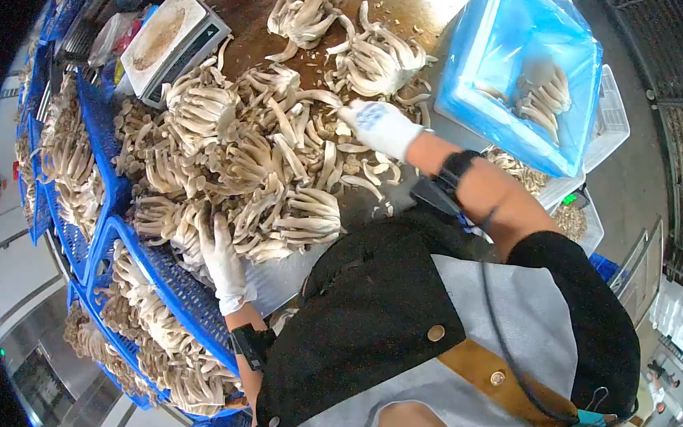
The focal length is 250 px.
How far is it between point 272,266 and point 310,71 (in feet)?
1.465

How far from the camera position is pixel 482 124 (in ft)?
1.160

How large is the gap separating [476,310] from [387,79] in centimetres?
38.2

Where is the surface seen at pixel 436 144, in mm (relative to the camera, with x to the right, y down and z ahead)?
(133, -99, 333)

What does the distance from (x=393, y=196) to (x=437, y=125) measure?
22.0 cm

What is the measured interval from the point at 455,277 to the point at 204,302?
612mm

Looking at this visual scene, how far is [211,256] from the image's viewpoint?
35.7cm

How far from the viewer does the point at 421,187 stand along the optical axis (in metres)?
0.333

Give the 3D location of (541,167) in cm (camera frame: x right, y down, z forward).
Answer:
(39.4, -9.9, 38.4)

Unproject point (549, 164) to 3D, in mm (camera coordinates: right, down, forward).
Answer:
(393, -100, 357)

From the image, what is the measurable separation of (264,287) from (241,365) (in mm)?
262

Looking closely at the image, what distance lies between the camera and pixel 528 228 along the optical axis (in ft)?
0.766

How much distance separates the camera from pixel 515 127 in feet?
1.059

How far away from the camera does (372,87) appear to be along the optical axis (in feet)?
1.340

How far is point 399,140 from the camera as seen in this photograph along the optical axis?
0.347 m

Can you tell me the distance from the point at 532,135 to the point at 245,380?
64.2cm

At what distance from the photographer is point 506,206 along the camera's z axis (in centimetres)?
25.5

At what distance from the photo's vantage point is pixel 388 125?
13.89 inches
